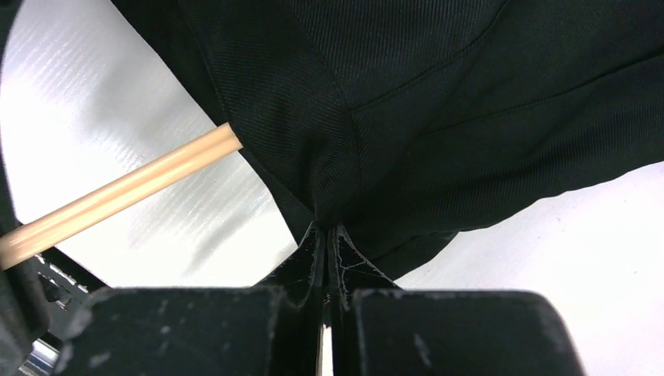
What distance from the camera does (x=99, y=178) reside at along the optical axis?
20.0cm

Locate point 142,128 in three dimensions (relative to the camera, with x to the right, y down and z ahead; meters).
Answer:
(-0.109, -0.036, 0.195)

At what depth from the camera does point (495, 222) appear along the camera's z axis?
20.2 centimetres

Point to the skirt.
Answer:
(438, 103)

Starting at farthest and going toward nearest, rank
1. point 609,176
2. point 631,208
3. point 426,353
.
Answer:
point 631,208 > point 609,176 > point 426,353

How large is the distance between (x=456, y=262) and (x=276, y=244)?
0.121 m

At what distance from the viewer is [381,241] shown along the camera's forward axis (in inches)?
8.02

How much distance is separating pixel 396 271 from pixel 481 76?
12.5 cm

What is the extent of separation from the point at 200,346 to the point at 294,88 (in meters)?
0.101

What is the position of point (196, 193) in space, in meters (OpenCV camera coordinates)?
(-0.082, 0.003, 0.206)

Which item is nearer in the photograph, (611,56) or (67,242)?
(611,56)

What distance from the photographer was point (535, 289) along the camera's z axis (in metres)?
0.237

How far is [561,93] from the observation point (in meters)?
0.186

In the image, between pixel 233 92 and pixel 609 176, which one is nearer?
pixel 233 92

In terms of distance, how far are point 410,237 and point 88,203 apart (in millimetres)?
165

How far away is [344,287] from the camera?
0.077 m

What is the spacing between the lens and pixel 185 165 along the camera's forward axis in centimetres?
10.7

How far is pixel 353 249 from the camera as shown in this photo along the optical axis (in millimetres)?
106
